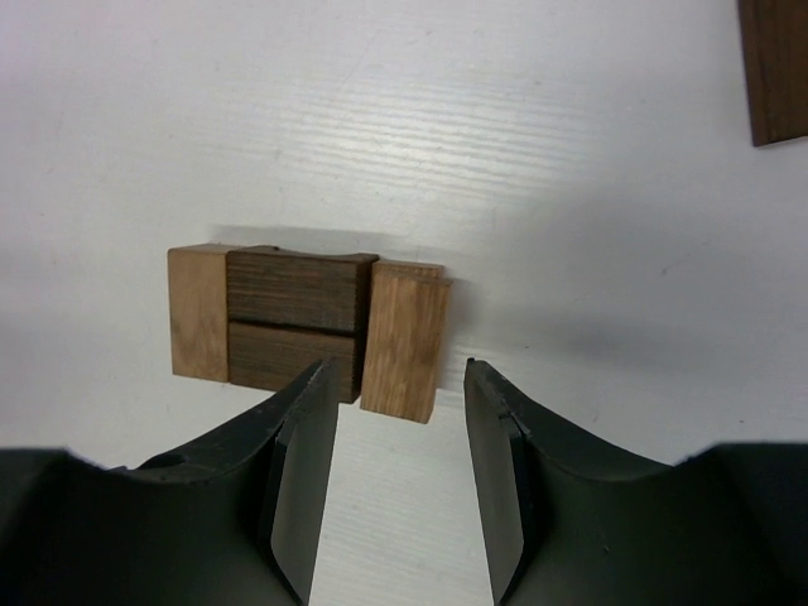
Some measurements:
Does the ray from the fingers go within 38 mm of the brown block at (x=197, y=283)? Return a boolean.
Answer:
False
How much more must the gripper move forward for its fingers to be level with the brown block at (x=197, y=283)? Use millimeters.
Answer:
About 65 mm
